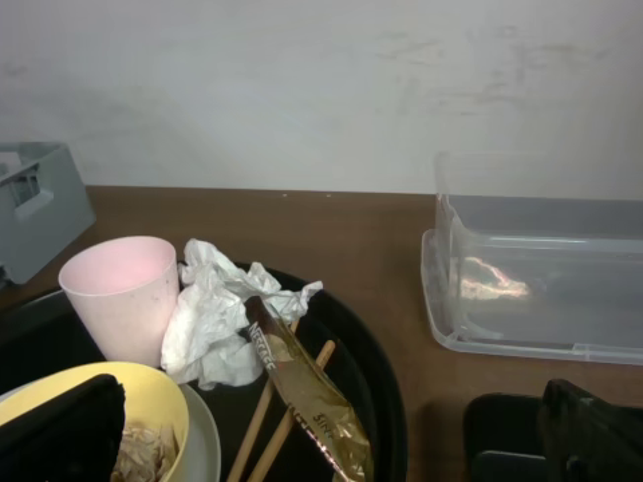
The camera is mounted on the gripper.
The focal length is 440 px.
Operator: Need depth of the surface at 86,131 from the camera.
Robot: 645 millimeters from the camera.
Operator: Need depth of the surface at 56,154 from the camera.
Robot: 501 millimeters from the camera.
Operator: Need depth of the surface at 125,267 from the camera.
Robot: 338 millimeters from the camera.
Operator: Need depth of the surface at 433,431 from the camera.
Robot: 281 millimeters from the camera.
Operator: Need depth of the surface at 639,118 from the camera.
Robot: 523 millimeters from the camera.
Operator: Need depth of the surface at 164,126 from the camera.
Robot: 623 millimeters from the camera.
